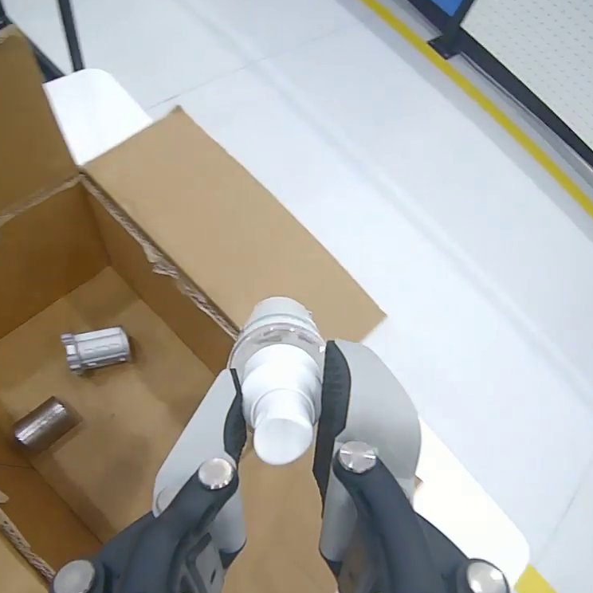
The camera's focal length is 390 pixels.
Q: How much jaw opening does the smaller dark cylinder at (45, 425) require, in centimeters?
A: 4.0 centimeters
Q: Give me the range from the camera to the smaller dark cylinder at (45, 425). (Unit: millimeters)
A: 389 millimeters
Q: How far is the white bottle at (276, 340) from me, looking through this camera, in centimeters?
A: 12.3 centimeters
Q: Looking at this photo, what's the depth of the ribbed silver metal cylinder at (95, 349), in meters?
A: 0.414 meters
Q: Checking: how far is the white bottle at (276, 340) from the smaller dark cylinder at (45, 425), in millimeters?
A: 373 millimeters
